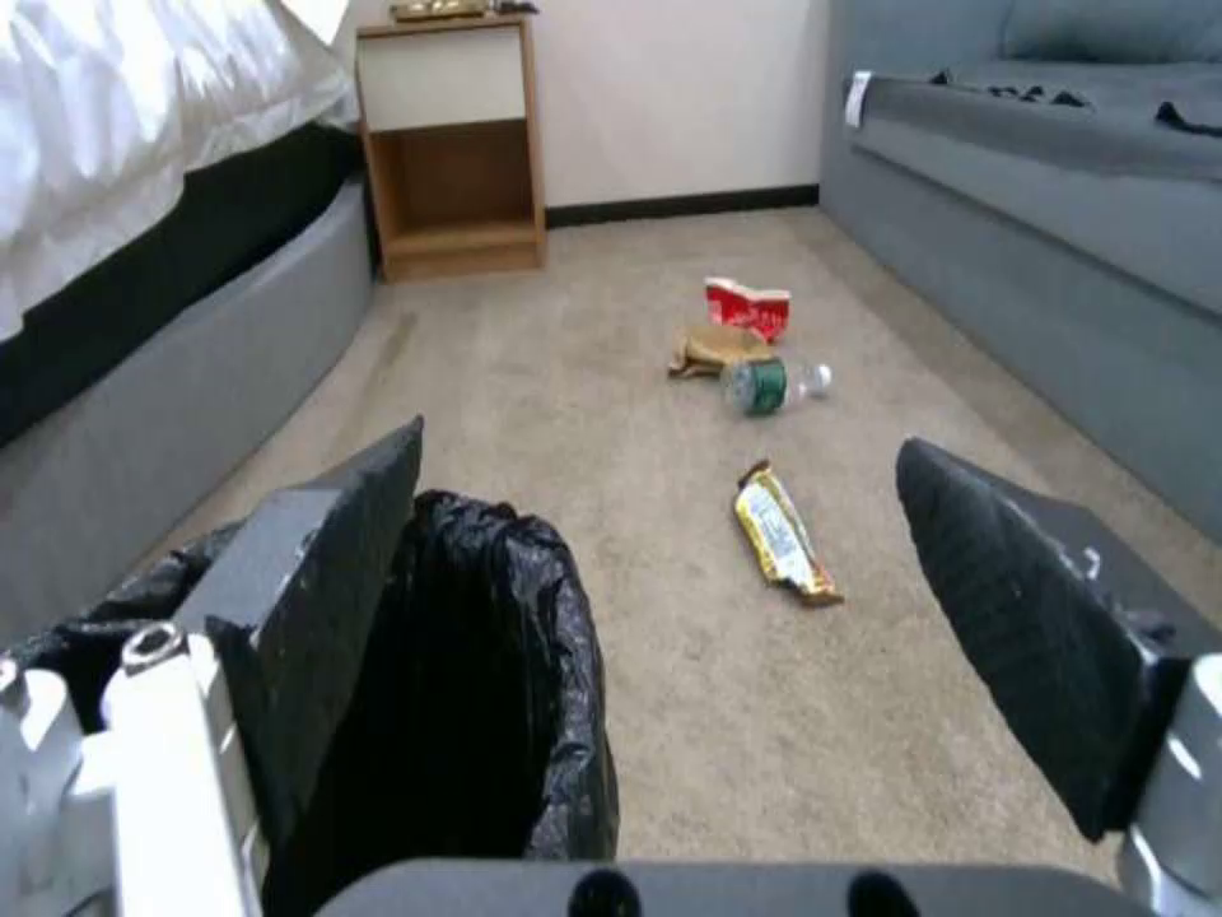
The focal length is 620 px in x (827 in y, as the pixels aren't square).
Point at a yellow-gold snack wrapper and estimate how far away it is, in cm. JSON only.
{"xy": [770, 520], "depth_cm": 72.8}
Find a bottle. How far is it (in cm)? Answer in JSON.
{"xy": [761, 386], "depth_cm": 93.3}
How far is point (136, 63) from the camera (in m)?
0.673
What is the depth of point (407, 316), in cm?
135.2
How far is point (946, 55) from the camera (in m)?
1.567
